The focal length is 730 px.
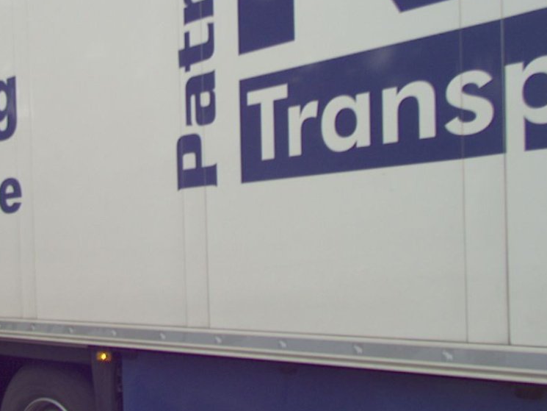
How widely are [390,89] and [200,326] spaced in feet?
3.84

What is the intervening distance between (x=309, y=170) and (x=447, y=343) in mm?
825

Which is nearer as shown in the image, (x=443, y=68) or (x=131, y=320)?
(x=443, y=68)

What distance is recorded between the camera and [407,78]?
274 centimetres

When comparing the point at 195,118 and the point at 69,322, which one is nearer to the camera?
the point at 195,118

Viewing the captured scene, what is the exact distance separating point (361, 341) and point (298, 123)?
2.79 feet

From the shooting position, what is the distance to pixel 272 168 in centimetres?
303

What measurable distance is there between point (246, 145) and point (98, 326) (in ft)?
3.77

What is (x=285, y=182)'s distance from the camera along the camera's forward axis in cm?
301

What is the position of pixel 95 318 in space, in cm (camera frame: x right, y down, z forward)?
(-87, 54, 353)

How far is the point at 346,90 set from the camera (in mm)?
2871

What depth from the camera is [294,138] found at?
2997 millimetres

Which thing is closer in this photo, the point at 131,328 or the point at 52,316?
the point at 131,328

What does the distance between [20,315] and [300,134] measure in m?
1.93

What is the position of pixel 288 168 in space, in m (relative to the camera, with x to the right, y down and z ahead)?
(0.05, -0.14, 3.00)

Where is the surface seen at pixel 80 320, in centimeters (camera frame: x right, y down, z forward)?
(-96, 56, 358)

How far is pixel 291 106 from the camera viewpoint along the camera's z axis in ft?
9.84

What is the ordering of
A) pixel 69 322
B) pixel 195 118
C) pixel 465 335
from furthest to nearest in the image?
1. pixel 69 322
2. pixel 195 118
3. pixel 465 335

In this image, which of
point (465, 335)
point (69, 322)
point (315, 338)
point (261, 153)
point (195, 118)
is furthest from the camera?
point (69, 322)

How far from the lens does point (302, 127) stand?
117 inches

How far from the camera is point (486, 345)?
2498 millimetres

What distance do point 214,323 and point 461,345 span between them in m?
0.98

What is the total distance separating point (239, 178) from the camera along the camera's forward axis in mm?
3139
